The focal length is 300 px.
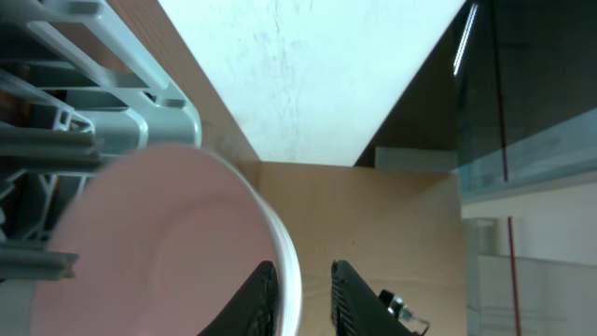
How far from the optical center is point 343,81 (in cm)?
53.6

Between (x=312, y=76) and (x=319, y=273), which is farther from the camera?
(x=319, y=273)

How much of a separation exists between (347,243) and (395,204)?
0.232 metres

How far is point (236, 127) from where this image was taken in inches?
30.10

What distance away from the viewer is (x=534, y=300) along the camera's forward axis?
2.452 metres

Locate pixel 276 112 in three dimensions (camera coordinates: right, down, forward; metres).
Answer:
(-0.055, -0.128, 0.690)

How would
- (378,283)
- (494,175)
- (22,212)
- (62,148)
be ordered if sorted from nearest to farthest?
(62,148) < (22,212) < (378,283) < (494,175)

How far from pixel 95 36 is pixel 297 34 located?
0.991 feet

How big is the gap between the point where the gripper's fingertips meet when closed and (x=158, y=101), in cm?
16.8

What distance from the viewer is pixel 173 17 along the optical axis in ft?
1.252

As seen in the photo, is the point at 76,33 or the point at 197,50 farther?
the point at 197,50

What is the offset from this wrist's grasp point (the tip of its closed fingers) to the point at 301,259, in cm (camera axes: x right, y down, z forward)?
(0.4, 29.2, 100.1)

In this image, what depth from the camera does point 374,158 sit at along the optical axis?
3.555 feet

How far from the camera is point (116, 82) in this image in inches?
7.13

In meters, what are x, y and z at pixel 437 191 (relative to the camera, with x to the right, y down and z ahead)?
(0.514, 0.087, 1.142)

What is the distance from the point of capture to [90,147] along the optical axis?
0.134 meters

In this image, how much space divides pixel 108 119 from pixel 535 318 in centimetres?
326.6

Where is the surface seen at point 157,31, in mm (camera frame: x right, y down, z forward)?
(-174, -166, 363)

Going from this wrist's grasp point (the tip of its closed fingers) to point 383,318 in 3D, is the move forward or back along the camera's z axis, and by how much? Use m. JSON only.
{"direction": "back", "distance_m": 0.037}

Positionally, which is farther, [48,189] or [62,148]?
[48,189]

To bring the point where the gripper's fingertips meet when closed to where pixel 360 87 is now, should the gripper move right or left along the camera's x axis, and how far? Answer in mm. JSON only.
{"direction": "right", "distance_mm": 110}

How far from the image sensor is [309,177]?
3.806 feet

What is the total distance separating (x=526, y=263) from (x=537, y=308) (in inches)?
13.57

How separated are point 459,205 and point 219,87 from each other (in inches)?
38.42

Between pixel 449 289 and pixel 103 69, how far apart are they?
1202 mm

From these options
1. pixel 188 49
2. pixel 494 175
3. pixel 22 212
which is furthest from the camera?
pixel 494 175

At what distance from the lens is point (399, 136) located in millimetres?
911
